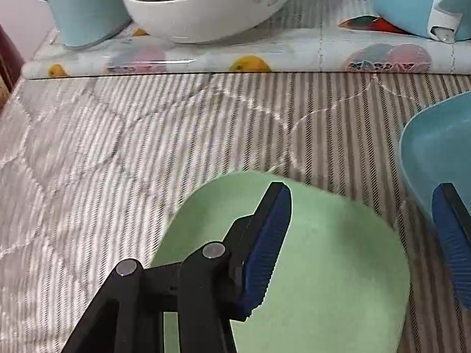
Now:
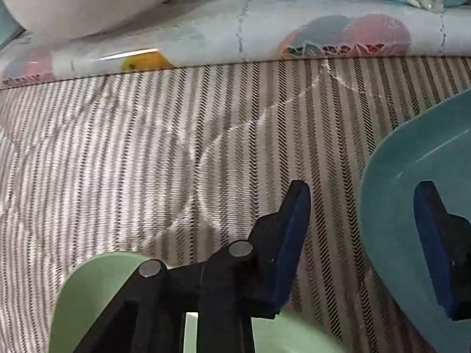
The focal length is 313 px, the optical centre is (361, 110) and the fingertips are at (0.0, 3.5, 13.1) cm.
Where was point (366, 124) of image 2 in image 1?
[402, 115]
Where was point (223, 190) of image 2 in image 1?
[307, 149]
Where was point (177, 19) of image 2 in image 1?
[269, 39]
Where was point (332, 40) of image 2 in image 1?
[381, 59]
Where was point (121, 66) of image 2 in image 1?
[229, 67]
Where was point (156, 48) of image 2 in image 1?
[260, 56]
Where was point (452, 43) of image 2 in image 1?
[460, 65]
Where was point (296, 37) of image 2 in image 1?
[357, 56]
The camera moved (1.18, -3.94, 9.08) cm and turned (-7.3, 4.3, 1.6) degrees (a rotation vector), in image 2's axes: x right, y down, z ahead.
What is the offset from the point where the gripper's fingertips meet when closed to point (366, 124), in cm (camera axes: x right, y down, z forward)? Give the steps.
Same point in image 1: (402, 115)
Lens distortion: small
Corrected for the turn = (402, 115) rotated by (7.3, -4.3, -1.6) degrees = (378, 74)
Parallax in y = 74 − 124 = -50 px
Pixels from centre = 74 − 110 = -36 px
Depth = (focal length × move down − pixels from centre × move ahead) / parallax = (313 × (-3.94) − (-36) × 9.08) / (-50) = (-1233.22 − (-326.88)) / (-50) = -906.34 / (-50) = 18.1 cm
Right of the camera = (x − centre x) × depth / focal length = (366 − 361) × 18.1 / 313 = 0.3 cm
Down from the camera = (y − centre y) × depth / focal length = (124 − 110) × 18.1 / 313 = 0.8 cm
Offset = (right, down, depth) − fingertips = (0.3, 0.8, 18.1) − (0.0, 3.5, 13.1) = (0.3, -2.7, 5.0) cm
Is that point where the fingertips would close? no
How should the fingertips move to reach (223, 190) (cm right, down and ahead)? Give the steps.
Same point in image 1: (307, 149)
Lens distortion: too large to triangulate
Depth by eye ≈ 14.3 cm
Right of the camera ≈ -7.0 cm
Down from the camera ≈ 4.1 cm
Offset = (right, down, depth) − fingertips = (-7.0, 4.1, 14.3) − (0.0, 3.5, 13.1) = (-7.0, 0.6, 1.2) cm
Is that point where the fingertips would close? no
